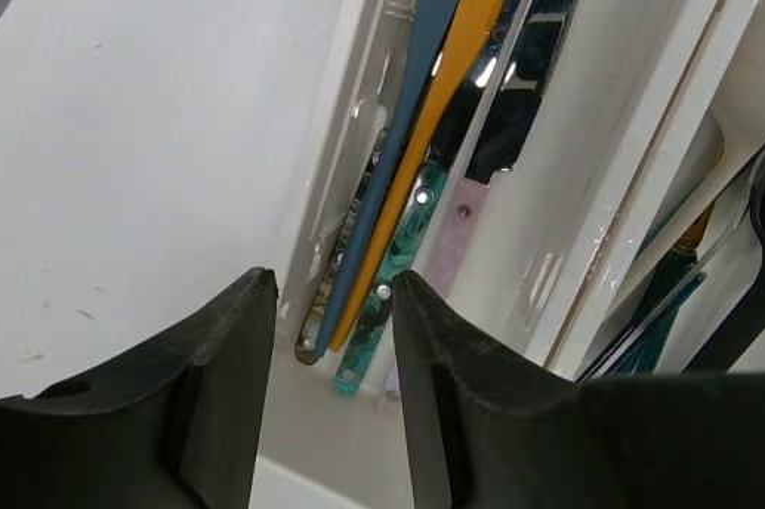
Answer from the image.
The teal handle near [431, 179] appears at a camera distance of twenty-three centimetres.
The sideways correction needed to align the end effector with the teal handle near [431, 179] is four centimetres right.
